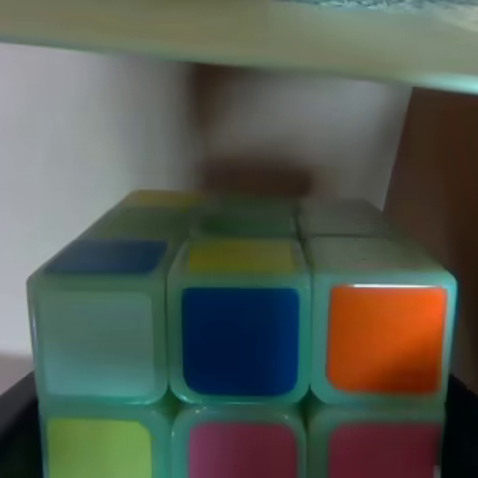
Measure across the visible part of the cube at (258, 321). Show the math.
Physical size ≈ 1.7 cm
Opposite edges: (169, 321), (309, 321)
Size in pixels = 309 - 169 = 140 px
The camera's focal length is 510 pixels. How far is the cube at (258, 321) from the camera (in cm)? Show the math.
Distance = focal length * physical size / size in pixels = 510 * 1.7 / 140 = 6.2 cm
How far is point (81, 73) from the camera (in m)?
0.145
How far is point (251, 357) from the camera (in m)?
0.065
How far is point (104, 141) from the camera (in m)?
0.153
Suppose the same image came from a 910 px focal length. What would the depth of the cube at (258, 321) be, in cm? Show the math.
Distance = focal length * physical size / size in pixels = 910 * 1.7 / 140 = 11.1 cm
